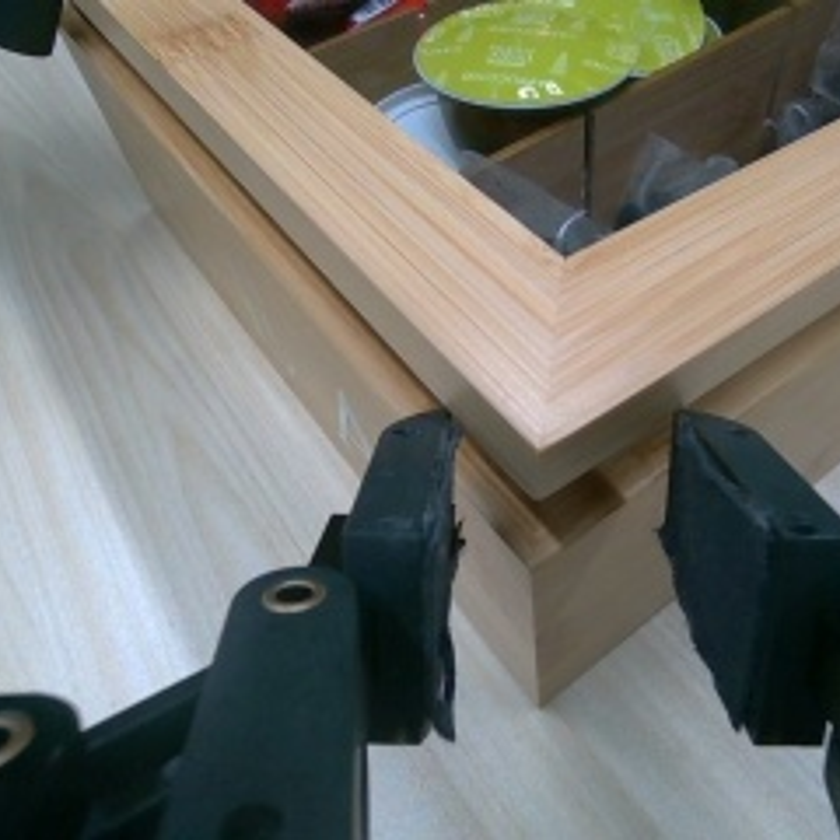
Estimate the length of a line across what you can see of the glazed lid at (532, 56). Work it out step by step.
Actual size ≈ 5.2 cm
Opposite edges: (414, 56), (635, 56)
Size in the image = 635 − 414 = 221 px
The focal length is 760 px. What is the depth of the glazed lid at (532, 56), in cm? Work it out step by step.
Depth = focal length × actual size ÷ size in the image = 760 × 5.2 ÷ 221 = 17.9 cm
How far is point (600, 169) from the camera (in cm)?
18.5
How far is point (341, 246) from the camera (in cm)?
10.4
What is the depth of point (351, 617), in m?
0.065
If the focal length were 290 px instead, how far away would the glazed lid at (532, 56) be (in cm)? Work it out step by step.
Depth = focal length × actual size ÷ size in the image = 290 × 5.2 ÷ 221 = 6.8 cm
